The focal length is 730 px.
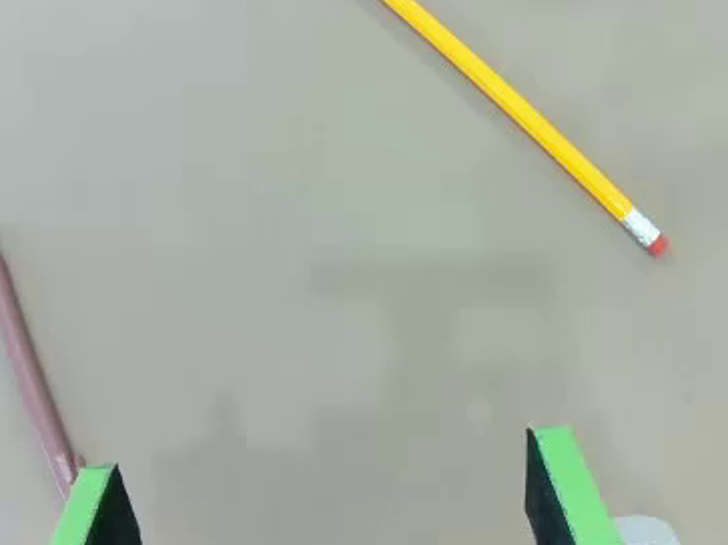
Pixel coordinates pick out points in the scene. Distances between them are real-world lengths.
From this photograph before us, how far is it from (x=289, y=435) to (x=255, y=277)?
5.8 cm

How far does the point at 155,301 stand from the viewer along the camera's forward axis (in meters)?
0.261

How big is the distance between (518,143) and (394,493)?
0.131 metres

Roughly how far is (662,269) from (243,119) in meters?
0.161

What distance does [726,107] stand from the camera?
24.6 centimetres

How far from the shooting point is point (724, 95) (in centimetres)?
24.6

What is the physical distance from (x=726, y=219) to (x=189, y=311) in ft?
0.652

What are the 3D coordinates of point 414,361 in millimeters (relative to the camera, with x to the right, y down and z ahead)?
(17, 31, 250)

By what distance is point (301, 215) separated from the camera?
258mm

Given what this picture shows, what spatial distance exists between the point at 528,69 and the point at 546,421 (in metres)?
0.126

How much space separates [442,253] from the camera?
25.2 centimetres

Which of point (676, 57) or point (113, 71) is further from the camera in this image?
point (113, 71)

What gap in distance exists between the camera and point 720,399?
0.238m

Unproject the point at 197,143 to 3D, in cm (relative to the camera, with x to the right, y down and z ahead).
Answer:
(-6.2, -4.8, 26.4)

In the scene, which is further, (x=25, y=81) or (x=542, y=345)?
(x=25, y=81)

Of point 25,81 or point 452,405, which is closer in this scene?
point 452,405

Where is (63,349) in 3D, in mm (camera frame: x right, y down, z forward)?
(-115, 30, 263)

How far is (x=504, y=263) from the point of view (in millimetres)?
250

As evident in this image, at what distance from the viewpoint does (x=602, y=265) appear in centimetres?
24.6

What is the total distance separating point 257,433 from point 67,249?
10.3cm

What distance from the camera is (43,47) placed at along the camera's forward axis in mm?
275
